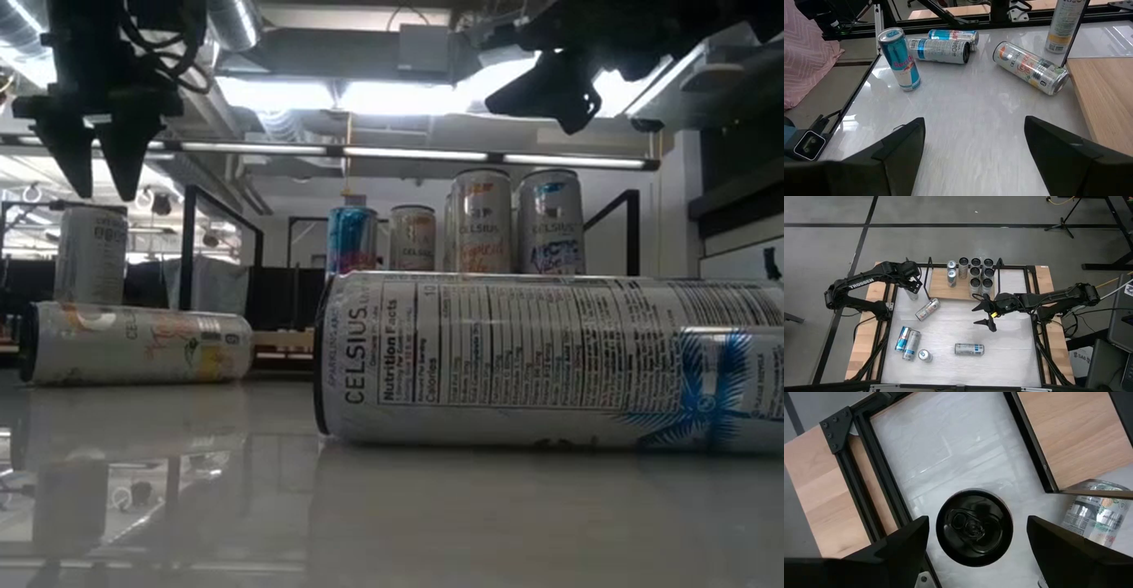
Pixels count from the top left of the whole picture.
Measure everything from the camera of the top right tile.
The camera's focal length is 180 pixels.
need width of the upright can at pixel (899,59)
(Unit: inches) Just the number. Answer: 2.0
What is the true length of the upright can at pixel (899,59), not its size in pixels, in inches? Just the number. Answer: 5.5
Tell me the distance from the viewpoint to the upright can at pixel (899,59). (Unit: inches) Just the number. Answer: 13.9
